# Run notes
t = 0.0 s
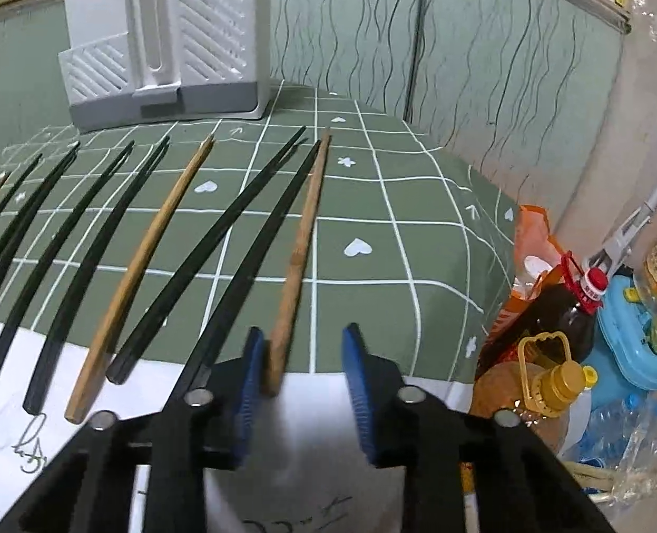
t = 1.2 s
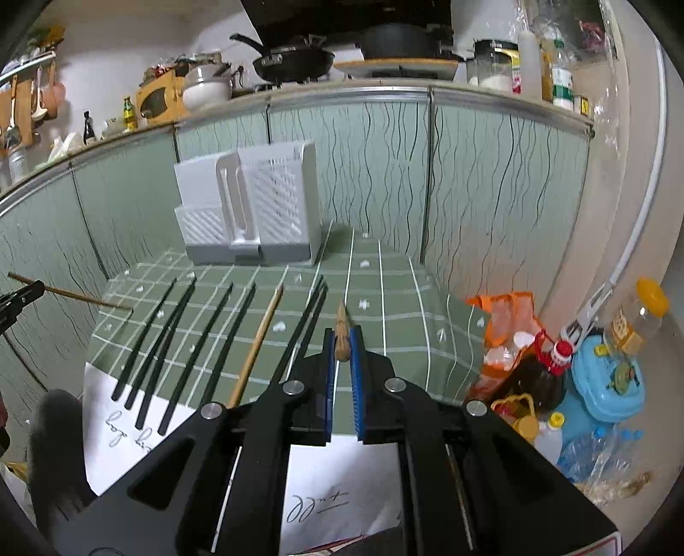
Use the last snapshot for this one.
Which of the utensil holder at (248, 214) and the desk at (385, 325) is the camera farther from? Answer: I'd go with the utensil holder.
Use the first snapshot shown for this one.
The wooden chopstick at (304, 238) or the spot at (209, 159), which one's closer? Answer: The wooden chopstick at (304, 238) is in front.
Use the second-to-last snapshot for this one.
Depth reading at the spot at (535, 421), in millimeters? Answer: 281 mm or so.
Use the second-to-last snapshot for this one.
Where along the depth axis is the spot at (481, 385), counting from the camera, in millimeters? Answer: Somewhere near 360 mm.
